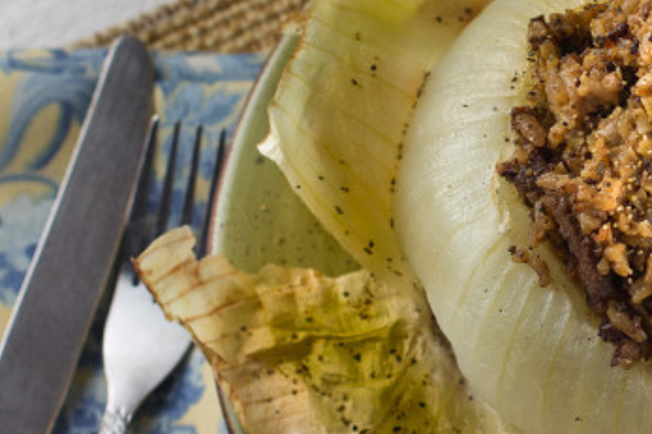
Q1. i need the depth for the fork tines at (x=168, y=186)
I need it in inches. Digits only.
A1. 16.3

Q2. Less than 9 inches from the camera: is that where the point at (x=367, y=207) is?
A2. No.

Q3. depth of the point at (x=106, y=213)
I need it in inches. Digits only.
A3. 16.0

